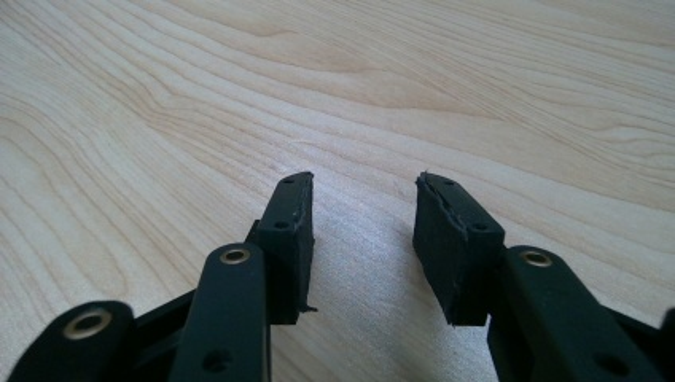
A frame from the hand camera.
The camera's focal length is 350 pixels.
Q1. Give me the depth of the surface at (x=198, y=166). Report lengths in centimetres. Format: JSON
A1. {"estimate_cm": 12.8}

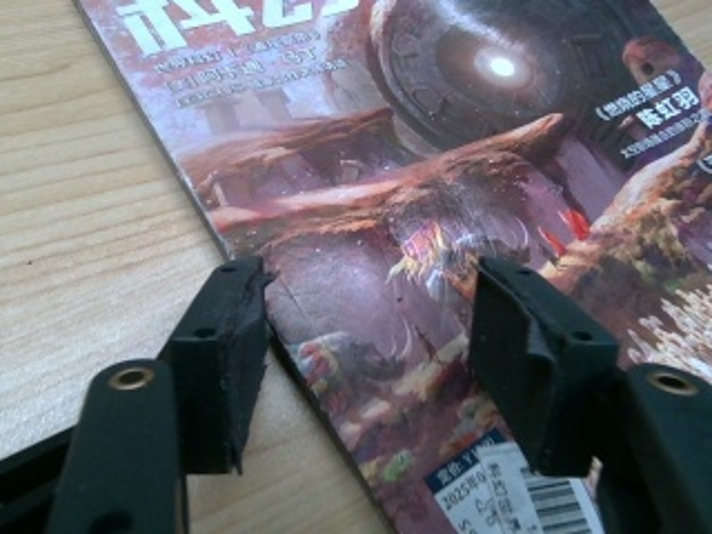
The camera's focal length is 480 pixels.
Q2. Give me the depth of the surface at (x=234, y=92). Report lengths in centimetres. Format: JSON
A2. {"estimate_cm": 14.1}

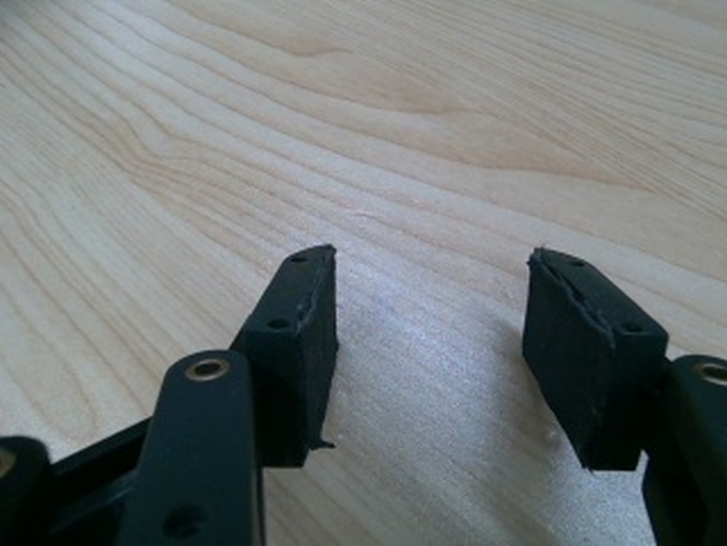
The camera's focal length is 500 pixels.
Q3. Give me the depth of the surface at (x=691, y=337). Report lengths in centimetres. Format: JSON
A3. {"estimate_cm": 10.7}

